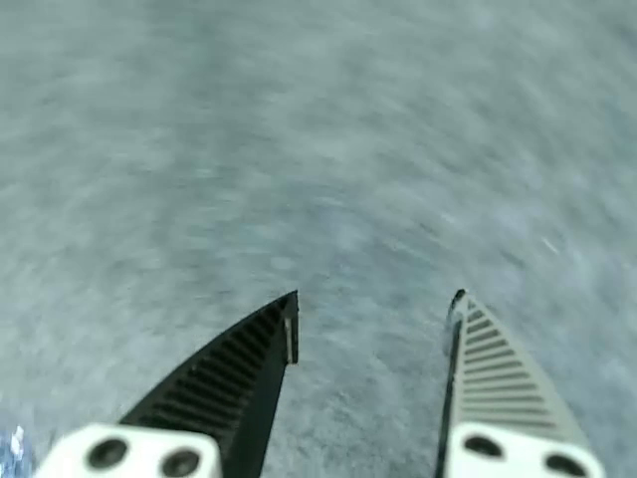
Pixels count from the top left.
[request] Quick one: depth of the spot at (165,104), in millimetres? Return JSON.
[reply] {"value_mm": 172}
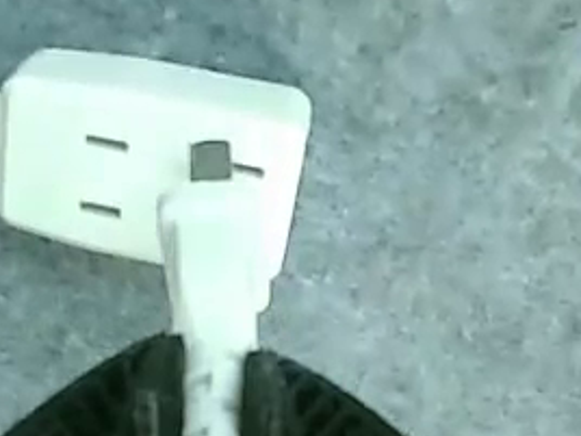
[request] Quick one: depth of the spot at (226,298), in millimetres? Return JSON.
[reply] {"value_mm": 130}
